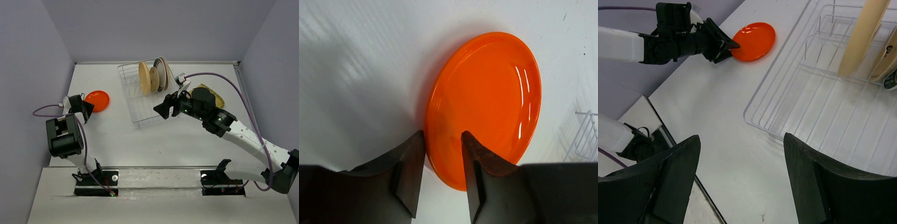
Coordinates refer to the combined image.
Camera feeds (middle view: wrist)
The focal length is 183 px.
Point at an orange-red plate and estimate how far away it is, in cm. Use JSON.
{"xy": [486, 98], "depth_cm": 17.3}
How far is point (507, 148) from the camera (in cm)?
20.8
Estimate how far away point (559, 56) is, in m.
0.245
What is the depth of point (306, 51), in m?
0.097
